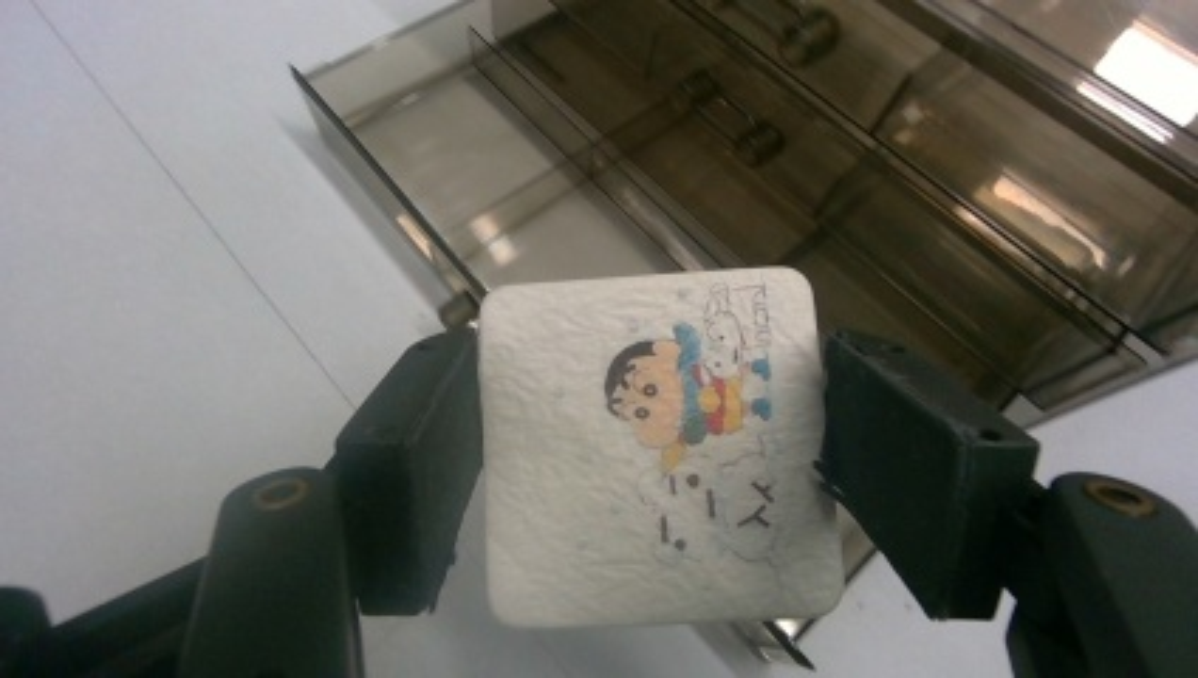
I need the width of the white cartoon coaster. Roughly is fine.

5 cm

Guess how far the white cartoon coaster is from the lens. Roughly is fine.

8 cm

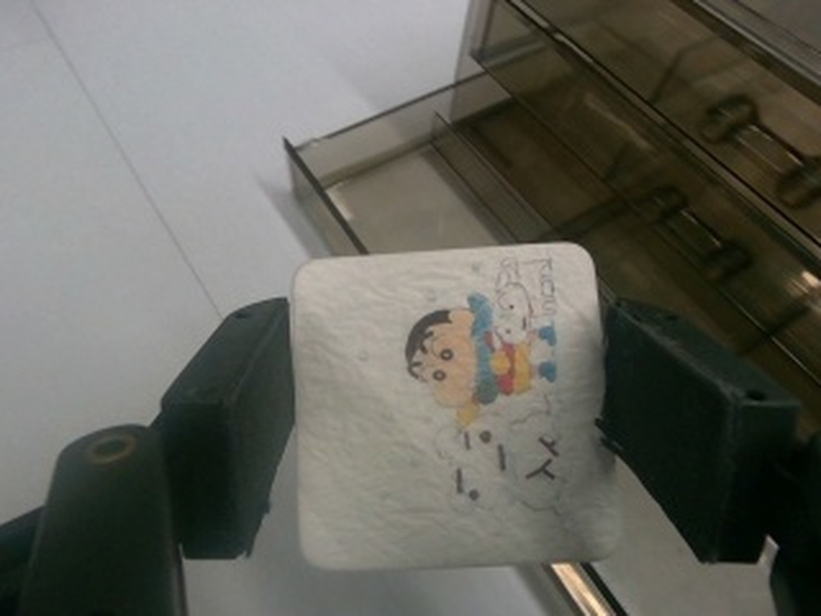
Guess how far the white cartoon coaster is from the lens. Roughly is fine.

9 cm

